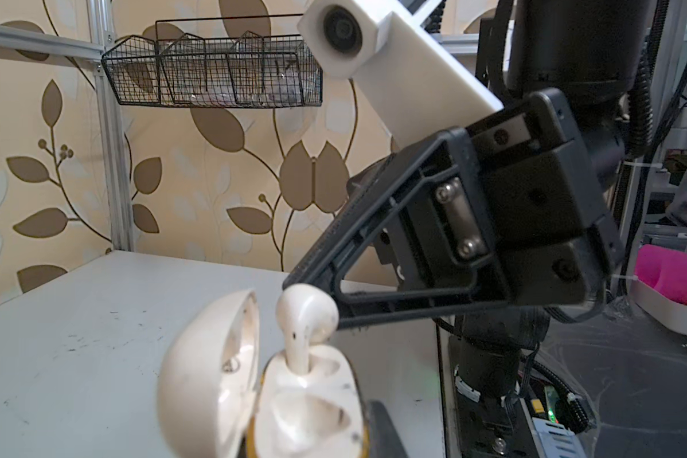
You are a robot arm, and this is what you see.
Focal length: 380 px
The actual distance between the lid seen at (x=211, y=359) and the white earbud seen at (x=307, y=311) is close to 3.2 cm.
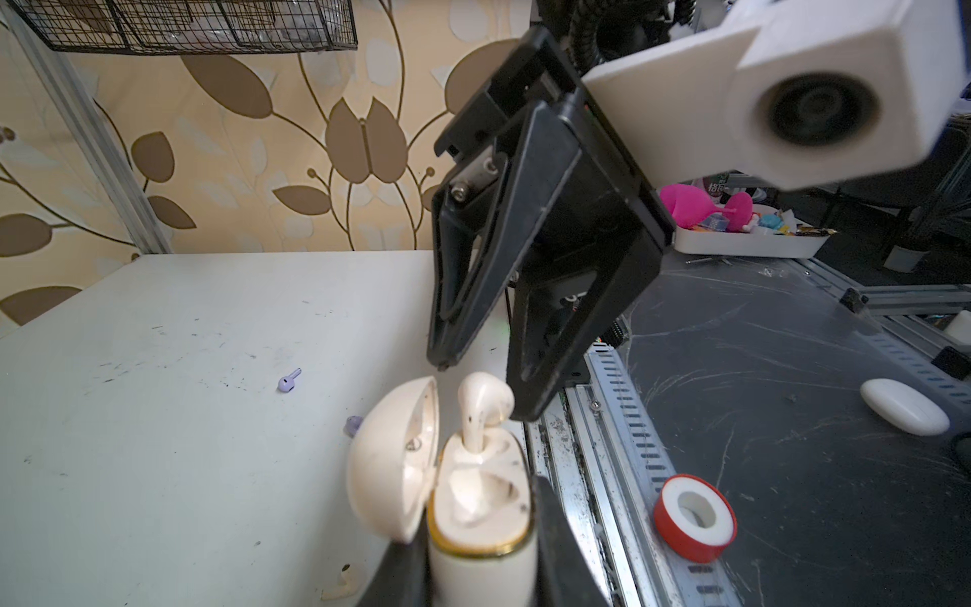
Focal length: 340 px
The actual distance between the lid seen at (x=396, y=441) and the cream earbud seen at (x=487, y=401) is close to 3.6 cm.
